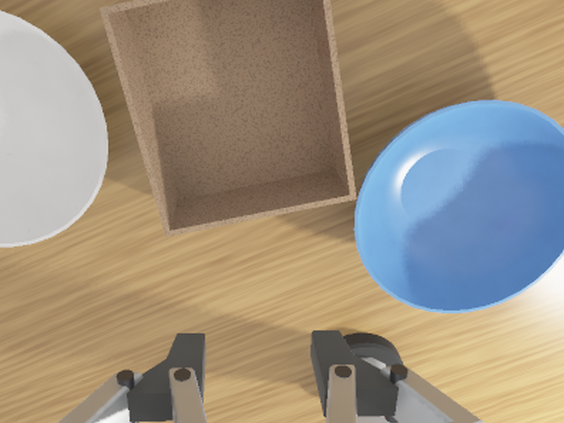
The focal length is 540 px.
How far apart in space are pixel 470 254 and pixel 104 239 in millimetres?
339

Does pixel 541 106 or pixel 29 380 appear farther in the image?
pixel 29 380

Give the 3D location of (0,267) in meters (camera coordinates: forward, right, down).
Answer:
(0.494, -0.267, 0.053)

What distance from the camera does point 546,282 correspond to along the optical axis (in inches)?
21.74

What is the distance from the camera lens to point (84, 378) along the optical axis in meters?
0.552

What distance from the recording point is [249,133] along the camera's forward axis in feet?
1.518

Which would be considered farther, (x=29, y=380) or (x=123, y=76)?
(x=29, y=380)

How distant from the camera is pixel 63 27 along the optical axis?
0.418 meters

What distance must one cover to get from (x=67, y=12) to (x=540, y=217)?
42.9 centimetres

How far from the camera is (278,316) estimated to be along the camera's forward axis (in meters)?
0.542

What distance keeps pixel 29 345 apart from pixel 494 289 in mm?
449

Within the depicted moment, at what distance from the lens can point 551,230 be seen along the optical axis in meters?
0.475

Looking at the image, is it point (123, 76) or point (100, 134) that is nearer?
point (123, 76)

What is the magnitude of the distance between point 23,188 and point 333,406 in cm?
40.9

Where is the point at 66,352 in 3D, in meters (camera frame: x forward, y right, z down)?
(0.538, -0.221, 0.144)

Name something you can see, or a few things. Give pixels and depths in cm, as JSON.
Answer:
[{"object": "bin", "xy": [235, 97], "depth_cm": 45.0}, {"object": "bowl", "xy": [470, 205], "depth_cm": 50.7}]

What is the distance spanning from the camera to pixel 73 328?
1.729 feet

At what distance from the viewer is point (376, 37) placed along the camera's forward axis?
444mm
